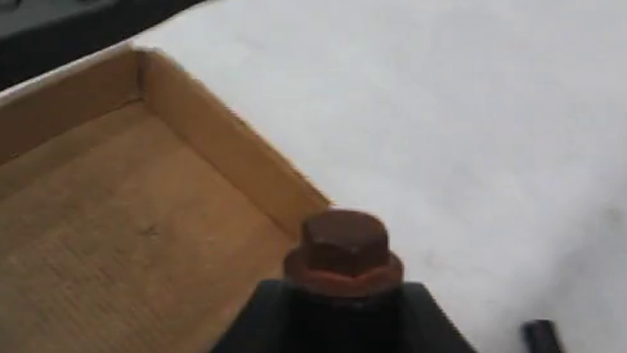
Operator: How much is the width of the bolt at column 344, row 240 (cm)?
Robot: 1.5 centimeters, roughly.
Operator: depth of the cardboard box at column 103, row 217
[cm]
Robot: Looks like 33.3 centimeters.
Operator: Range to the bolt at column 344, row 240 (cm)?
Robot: I'd estimate 10.4 centimeters.
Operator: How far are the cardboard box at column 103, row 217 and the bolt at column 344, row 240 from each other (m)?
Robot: Roughly 0.260 meters in a straight line.
